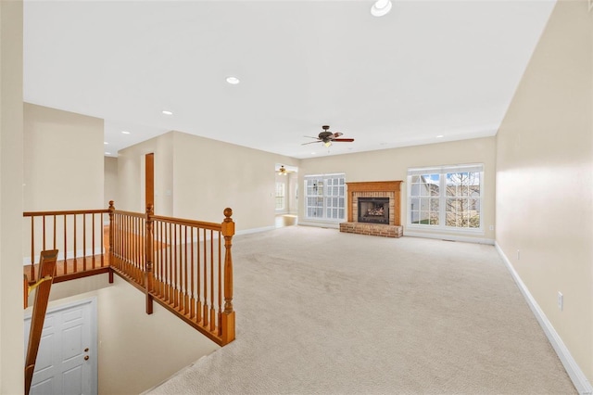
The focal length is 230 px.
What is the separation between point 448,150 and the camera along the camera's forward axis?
245 inches

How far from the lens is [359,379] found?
1.55m

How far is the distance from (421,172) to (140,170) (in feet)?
26.6

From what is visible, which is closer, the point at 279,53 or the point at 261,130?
the point at 279,53

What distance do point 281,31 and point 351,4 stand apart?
2.12 feet

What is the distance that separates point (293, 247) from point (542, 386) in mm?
4257

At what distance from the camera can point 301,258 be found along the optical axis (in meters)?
4.44

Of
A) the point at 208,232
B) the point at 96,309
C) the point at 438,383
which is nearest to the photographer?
the point at 438,383

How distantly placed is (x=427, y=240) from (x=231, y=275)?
19.3ft

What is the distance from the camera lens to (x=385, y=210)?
7.22 m

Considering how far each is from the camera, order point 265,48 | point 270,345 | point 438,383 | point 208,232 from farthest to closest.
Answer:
point 208,232
point 265,48
point 270,345
point 438,383

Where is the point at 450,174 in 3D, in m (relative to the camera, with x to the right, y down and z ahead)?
(4.26, -0.63, 6.33)

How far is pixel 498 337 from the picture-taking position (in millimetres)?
1981

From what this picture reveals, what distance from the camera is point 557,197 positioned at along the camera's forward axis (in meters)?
1.83

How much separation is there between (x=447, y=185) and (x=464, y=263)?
9.87 ft

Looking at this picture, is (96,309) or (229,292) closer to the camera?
(229,292)

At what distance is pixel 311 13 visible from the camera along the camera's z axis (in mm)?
1887

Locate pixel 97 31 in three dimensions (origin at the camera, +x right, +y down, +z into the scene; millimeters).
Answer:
(-1812, -1517, 2092)

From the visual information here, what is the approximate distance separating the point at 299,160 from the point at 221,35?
7.23 m

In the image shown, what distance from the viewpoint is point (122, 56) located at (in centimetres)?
247

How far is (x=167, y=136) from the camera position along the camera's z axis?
554 centimetres

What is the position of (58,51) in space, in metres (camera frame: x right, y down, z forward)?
(-2.46, -1.51, 2.38)

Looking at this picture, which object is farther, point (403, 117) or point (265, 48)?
point (403, 117)
